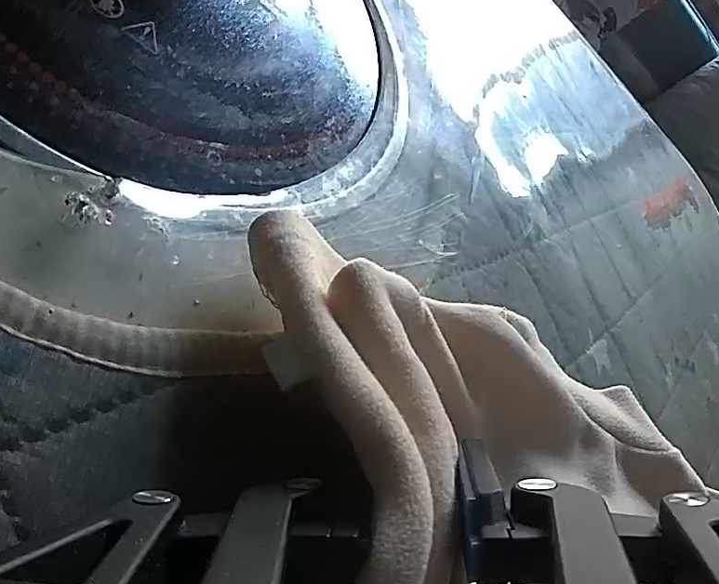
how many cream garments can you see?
just one
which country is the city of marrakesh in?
morocco
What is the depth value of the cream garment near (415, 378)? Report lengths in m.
0.141 m
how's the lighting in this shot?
it's uneven, with bright blown-out glare near the top and dark shadows lower down.
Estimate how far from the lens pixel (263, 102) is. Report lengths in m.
0.218 m
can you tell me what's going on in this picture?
a cream piece of fabric is bunched up in front of a dark gripper, next to a shiny surface with a dark round window-like part.
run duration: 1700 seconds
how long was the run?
1700 seconds
